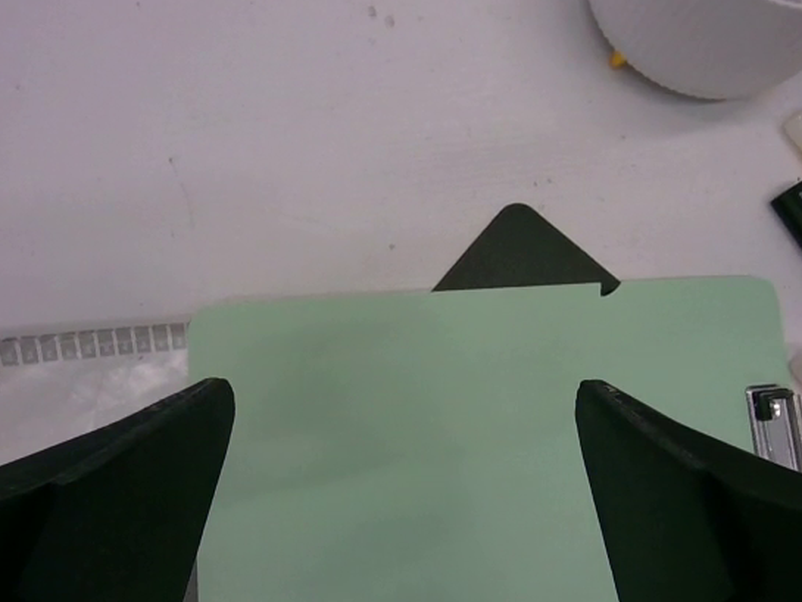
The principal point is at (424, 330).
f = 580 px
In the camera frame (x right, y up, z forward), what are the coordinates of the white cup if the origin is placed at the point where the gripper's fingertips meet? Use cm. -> (13.9, 15.3, 11.3)
